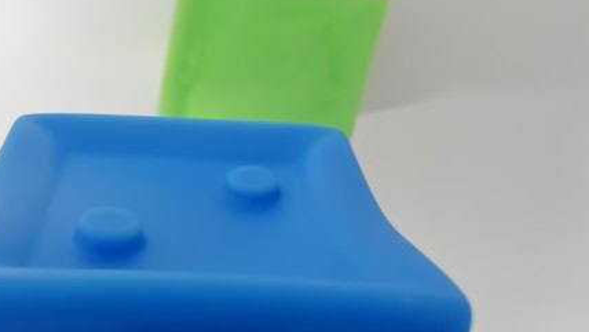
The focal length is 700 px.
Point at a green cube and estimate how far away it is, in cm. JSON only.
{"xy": [274, 37], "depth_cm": 18.3}
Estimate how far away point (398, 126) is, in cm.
24.4
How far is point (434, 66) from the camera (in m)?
0.238
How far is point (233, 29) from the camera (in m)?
0.182
